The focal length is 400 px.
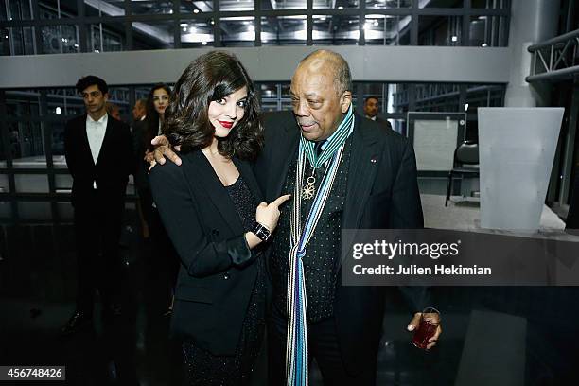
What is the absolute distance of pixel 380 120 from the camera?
625cm

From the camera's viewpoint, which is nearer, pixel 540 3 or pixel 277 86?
pixel 540 3

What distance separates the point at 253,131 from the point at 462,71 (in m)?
6.92

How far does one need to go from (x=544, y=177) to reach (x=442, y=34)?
9112 mm

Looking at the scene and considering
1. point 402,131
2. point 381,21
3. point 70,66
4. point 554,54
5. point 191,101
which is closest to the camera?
point 191,101

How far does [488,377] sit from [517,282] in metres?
1.82

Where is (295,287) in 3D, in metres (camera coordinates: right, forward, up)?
(0.02, 1.35, -0.32)

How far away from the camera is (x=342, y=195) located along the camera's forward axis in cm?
141

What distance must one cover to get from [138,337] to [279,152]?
2076 millimetres

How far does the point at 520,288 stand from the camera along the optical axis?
383 cm

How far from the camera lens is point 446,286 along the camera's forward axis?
3.91 m

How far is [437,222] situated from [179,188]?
3714 mm

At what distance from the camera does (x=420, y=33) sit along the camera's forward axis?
43.9 feet

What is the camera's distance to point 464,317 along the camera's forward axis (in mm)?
3193

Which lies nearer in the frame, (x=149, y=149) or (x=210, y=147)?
(x=210, y=147)

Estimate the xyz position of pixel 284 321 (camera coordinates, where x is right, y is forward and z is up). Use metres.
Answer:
(-0.02, 1.49, -0.48)

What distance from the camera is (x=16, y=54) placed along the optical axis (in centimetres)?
939

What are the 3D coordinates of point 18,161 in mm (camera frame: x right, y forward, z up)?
(-6556, 9672, 767)

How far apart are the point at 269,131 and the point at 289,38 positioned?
15.1 metres

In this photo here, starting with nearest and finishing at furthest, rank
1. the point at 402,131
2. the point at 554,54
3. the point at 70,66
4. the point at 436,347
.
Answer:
1. the point at 436,347
2. the point at 554,54
3. the point at 70,66
4. the point at 402,131

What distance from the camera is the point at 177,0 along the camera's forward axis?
7719 mm

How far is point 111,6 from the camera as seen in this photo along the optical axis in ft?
37.1

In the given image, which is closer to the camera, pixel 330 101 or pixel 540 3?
pixel 330 101
